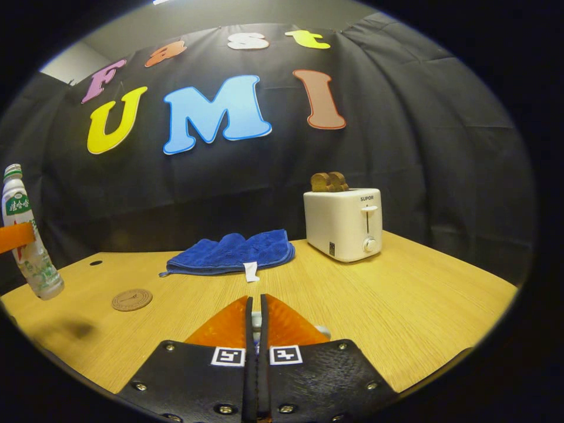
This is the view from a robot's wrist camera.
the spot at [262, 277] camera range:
265 mm
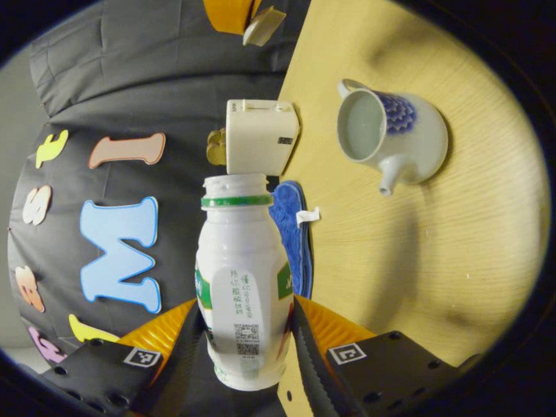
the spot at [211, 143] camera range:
430 mm
